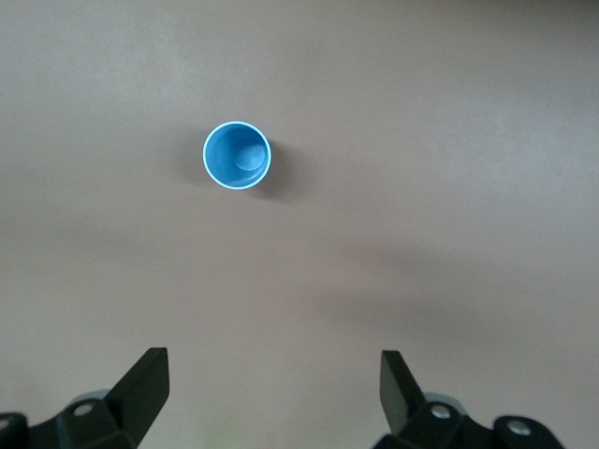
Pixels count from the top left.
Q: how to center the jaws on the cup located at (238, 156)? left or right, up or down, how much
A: left: 78 millimeters and up: 117 millimeters
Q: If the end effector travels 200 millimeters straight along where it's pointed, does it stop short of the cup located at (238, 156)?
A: yes
